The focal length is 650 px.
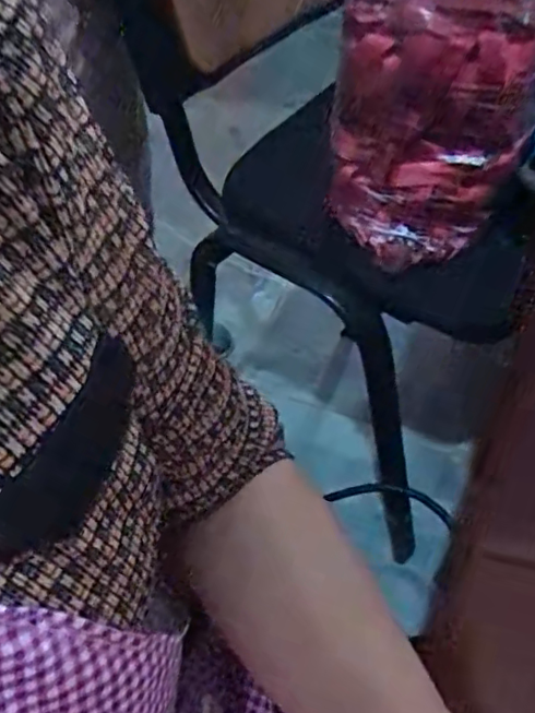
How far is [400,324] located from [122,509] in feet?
1.558

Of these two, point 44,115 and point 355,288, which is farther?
point 355,288

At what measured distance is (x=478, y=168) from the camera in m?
0.565

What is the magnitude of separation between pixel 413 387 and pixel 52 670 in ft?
1.832

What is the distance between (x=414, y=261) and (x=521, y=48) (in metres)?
0.193

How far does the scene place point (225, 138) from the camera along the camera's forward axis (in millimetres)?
1262

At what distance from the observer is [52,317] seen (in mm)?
193

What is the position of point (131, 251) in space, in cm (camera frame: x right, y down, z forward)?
(-4.8, -3.7, 23.6)

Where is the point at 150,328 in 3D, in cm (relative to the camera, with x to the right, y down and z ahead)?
(-4.3, -1.0, 24.2)

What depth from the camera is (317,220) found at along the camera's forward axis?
25.89 inches

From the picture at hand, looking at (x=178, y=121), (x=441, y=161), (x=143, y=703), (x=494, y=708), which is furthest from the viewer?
(x=178, y=121)

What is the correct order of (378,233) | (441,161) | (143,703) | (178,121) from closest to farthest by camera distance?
(143,703) < (441,161) < (378,233) < (178,121)

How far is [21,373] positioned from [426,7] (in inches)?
17.92

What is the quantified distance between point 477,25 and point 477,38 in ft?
0.035

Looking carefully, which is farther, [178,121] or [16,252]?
[178,121]

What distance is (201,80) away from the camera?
0.677 meters

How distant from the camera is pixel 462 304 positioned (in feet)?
2.047

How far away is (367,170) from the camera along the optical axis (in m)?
0.594

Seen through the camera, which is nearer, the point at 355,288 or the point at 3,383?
the point at 3,383

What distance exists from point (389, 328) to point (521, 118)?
223 mm

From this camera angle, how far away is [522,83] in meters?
0.517

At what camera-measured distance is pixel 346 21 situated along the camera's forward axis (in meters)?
0.587

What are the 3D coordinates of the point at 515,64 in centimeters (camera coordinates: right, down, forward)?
(19.5, -22.7, 52.5)
